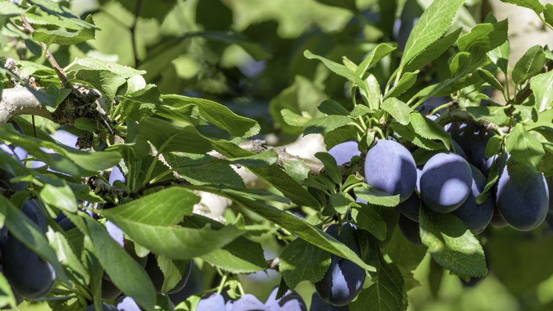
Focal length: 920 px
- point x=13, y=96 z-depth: 45 cm
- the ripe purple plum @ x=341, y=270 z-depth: 48 cm
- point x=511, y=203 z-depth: 48 cm
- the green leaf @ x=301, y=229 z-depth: 43 cm
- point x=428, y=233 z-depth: 48 cm
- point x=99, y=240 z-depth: 39 cm
